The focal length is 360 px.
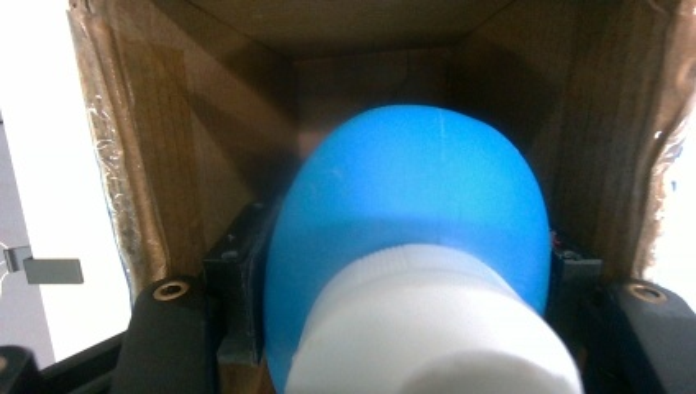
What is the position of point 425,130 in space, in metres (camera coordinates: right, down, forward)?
(0.015, -0.013, 0.071)

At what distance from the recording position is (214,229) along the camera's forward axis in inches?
3.38

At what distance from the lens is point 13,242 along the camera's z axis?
280mm

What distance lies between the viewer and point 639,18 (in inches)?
2.47

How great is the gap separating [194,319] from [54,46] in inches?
10.84

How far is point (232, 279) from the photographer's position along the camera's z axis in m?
0.069

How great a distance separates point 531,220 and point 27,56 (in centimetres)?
32.3

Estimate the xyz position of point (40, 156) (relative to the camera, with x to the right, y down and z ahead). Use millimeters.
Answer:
(-226, -30, 259)

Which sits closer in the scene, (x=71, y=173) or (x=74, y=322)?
(x=71, y=173)

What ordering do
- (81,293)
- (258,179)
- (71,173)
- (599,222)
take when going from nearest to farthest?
(599,222), (258,179), (71,173), (81,293)

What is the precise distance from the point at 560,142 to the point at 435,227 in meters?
0.035

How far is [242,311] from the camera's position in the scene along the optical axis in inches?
2.78

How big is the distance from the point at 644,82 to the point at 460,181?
35 millimetres

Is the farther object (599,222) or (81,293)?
(81,293)

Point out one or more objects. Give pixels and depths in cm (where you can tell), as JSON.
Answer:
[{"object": "white cap", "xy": [427, 327]}, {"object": "blue bottle", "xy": [411, 197], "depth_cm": 6.8}]

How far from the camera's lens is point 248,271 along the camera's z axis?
2.76 inches

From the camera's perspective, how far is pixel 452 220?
6.8 cm

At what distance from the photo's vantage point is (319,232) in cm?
7.1
